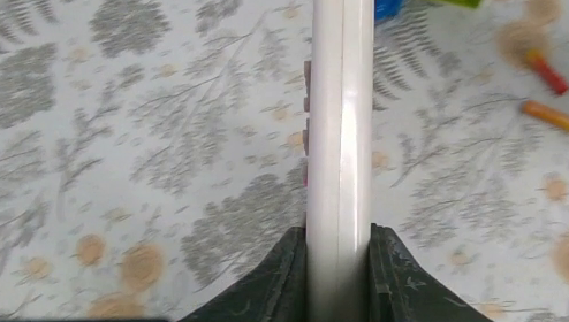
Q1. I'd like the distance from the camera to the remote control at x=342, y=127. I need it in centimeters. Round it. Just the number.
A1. 12

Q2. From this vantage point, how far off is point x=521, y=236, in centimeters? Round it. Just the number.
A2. 33

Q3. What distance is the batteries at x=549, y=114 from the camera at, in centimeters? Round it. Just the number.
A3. 35

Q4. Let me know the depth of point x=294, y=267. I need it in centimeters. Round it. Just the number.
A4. 11

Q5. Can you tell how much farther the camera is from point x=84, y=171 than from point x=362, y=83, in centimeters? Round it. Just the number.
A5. 26

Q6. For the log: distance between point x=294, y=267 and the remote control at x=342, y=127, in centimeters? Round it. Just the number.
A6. 4

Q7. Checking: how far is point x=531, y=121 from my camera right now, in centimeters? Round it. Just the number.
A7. 36

